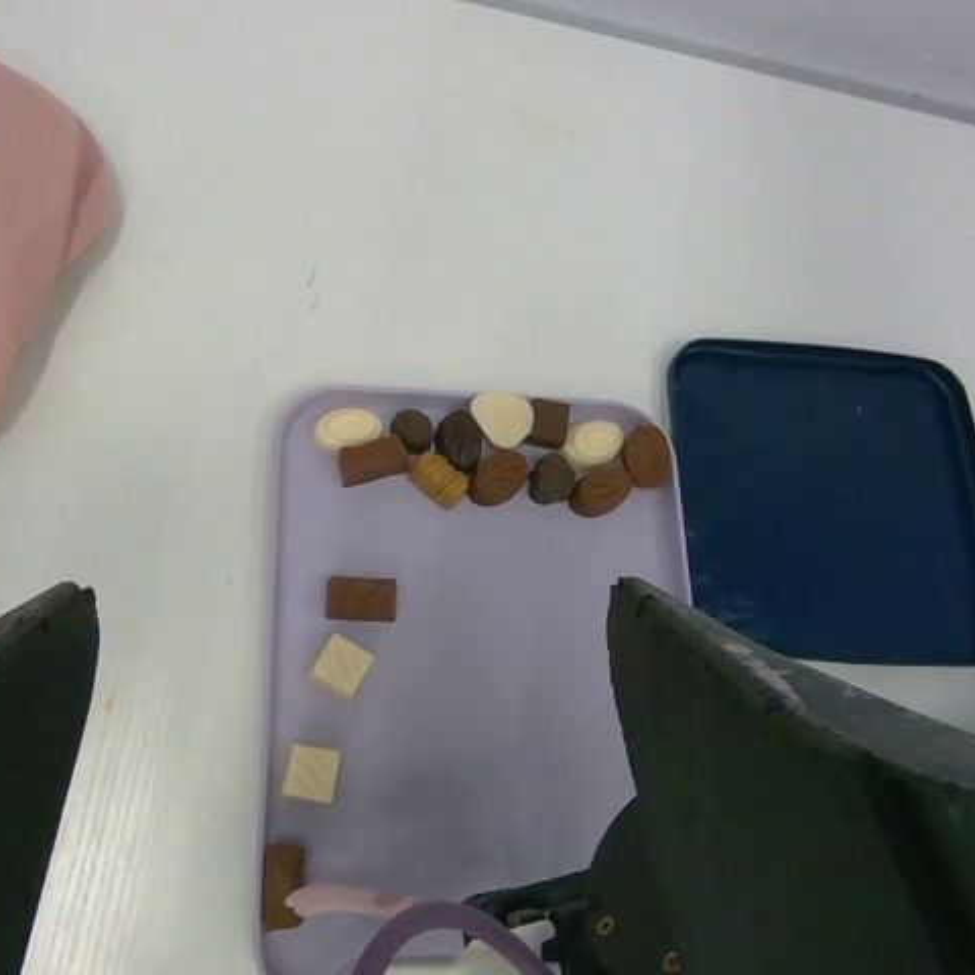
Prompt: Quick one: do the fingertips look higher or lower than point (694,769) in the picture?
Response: The fingertips are higher in the picture.

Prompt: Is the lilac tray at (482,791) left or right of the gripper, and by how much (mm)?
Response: Close to 61 millimeters right.

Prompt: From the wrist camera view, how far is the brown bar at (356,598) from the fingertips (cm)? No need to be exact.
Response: 29 centimeters, roughly.

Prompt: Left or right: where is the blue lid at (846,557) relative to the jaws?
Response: Right, as far as I can tell.

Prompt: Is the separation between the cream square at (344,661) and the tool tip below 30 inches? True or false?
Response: True.

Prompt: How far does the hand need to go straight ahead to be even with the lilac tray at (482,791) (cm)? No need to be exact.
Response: 8 centimeters ahead.

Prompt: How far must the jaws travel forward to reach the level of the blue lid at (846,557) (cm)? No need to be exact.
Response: The blue lid at (846,557) is 20 centimeters ahead.

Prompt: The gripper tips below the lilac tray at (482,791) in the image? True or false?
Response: False.

